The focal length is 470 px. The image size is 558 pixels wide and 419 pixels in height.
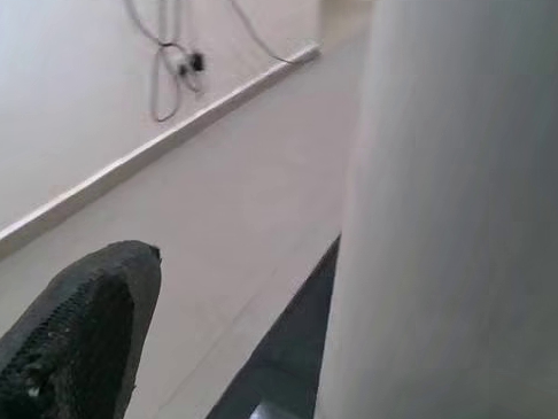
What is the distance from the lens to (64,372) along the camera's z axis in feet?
0.215

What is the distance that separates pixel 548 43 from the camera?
0.081 m

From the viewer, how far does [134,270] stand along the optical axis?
0.086 m

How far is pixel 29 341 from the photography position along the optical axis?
0.066 meters

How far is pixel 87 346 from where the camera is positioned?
7.0cm

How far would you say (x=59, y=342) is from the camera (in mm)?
67

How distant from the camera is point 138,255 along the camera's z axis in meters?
0.090

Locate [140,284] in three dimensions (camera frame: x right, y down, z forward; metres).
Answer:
(-0.026, 0.014, 0.087)

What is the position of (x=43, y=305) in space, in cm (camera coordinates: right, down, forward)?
(-3.8, 1.5, 7.3)

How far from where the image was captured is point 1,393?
6.1cm

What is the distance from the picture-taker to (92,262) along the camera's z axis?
3.34 inches

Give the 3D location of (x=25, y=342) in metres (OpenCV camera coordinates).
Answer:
(-0.036, 0.019, 0.066)
